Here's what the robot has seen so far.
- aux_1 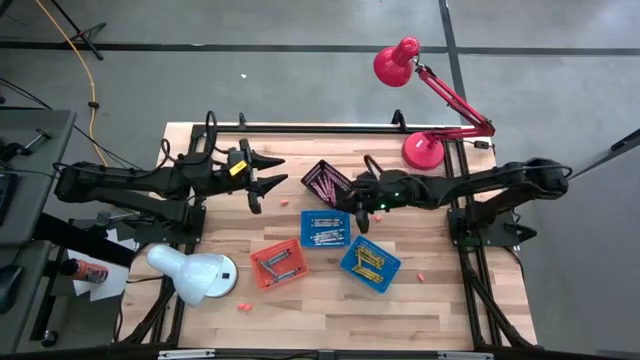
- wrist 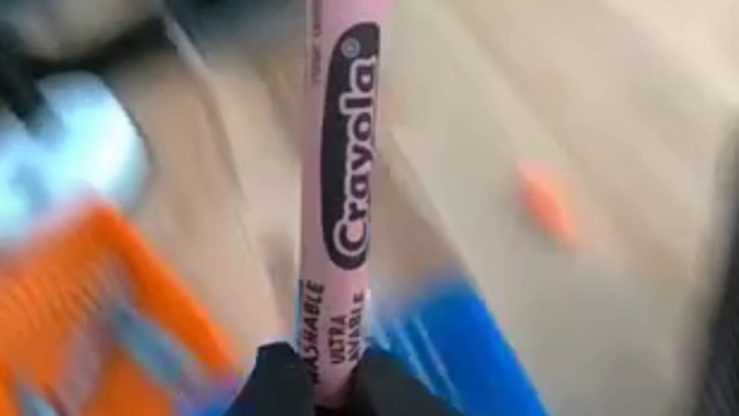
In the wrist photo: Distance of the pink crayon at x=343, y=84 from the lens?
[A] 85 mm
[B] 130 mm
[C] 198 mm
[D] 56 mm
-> A
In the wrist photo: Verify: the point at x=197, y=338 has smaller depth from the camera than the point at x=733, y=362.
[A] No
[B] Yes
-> A
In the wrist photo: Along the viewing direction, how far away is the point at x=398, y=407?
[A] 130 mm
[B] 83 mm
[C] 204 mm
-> B
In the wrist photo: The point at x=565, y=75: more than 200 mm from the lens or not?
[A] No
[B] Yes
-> B
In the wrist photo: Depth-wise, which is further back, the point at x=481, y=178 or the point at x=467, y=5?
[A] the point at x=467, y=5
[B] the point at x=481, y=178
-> A
